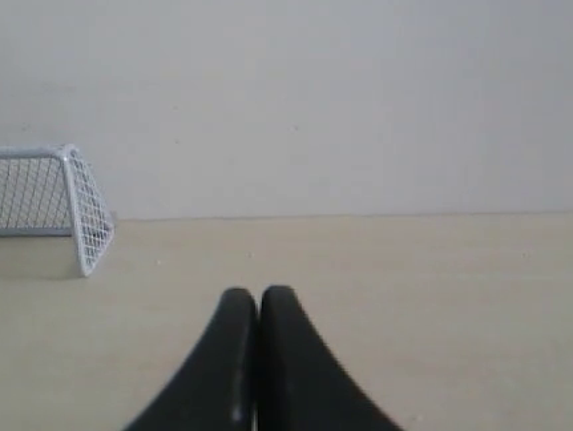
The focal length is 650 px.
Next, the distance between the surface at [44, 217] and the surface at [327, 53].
About 34.6 centimeters apart.
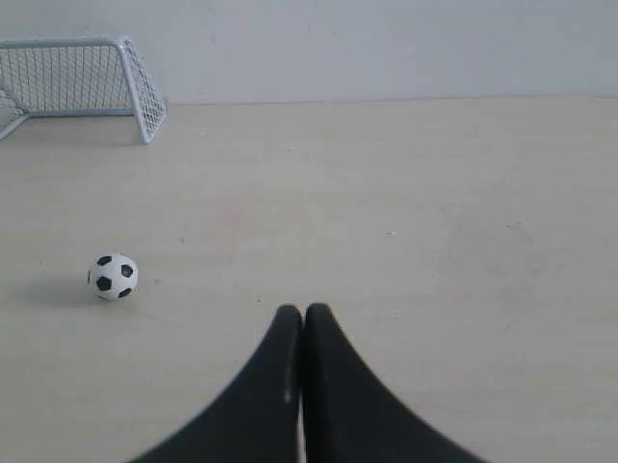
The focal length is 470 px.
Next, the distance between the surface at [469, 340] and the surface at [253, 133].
About 37.8 centimeters apart.
